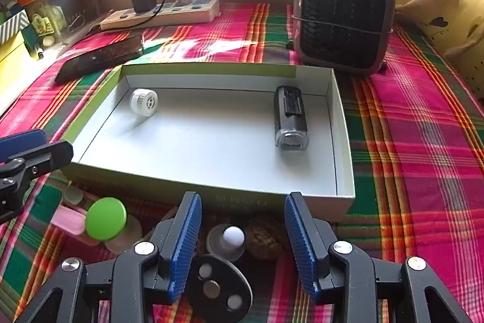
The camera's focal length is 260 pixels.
- How wide do my fingers need to spread to hold the black flashlight? I need it in millimeters.
- About 25 millimetres.
- the plaid tablecloth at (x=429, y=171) or the white cap nearer to camera
- The plaid tablecloth.
- dist the shallow green-sided box at (x=342, y=139) to the black flashlight at (x=290, y=117)? I need it in millimeters.
- About 48 millimetres.
